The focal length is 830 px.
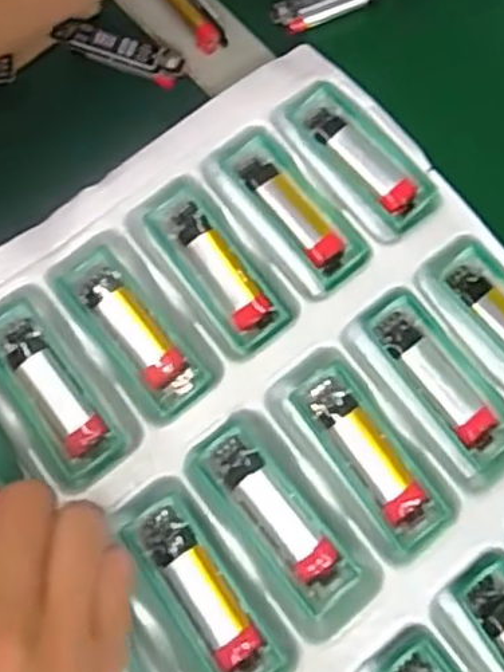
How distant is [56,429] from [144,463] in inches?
1.62

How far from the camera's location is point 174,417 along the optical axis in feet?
1.23

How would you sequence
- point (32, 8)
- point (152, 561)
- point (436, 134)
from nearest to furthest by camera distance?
1. point (32, 8)
2. point (152, 561)
3. point (436, 134)

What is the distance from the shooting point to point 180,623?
36.1cm

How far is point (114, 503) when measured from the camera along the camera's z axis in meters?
0.37

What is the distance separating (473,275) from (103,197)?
0.18 metres

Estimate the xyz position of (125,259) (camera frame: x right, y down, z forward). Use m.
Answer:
(-0.059, -0.037, 0.395)

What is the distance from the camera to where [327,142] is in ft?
1.32

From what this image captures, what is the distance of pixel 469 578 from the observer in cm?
35.8

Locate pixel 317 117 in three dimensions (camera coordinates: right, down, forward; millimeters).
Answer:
(33, -110, 404)

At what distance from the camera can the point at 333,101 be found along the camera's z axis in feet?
1.32

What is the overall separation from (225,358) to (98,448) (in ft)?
0.22

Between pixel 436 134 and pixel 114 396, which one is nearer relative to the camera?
pixel 114 396

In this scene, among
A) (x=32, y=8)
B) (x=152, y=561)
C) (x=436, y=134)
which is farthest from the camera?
(x=436, y=134)

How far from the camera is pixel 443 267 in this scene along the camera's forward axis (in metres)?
0.39

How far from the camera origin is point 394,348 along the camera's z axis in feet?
1.25

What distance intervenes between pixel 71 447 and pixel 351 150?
18.8 cm

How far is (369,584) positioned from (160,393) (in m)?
0.12

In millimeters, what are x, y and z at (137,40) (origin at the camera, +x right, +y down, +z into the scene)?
(-60, -154, 419)

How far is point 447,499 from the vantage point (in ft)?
1.19

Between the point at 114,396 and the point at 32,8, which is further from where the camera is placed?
the point at 114,396

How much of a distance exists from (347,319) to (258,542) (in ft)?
0.33

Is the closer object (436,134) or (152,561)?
(152,561)
